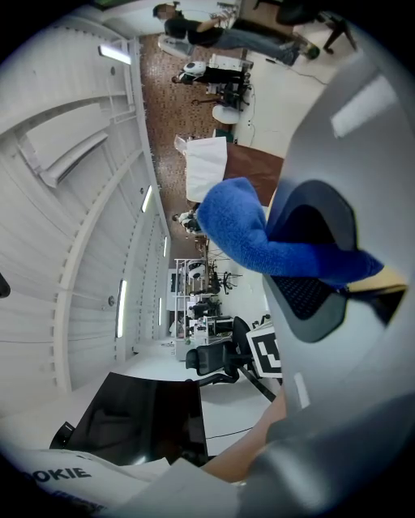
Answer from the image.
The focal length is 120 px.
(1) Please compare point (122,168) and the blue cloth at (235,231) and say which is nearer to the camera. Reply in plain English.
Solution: That's the blue cloth at (235,231).
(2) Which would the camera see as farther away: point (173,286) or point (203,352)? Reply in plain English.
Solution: Point (173,286), by depth.
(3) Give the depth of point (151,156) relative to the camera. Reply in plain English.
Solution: That's 302 cm.
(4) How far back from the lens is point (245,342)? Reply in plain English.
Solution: That's 116 cm.
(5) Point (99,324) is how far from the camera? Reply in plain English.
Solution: Close to 177 cm.
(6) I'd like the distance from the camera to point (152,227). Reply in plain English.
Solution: 484 cm from the camera.
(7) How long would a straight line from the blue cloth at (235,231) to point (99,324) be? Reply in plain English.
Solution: Estimated: 296 cm.
